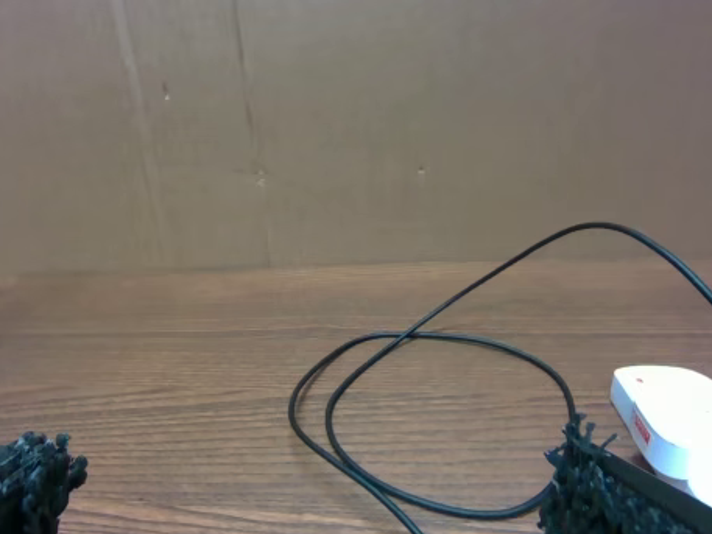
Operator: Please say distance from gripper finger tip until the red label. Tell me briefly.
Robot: About 28.4 centimetres straight-line.
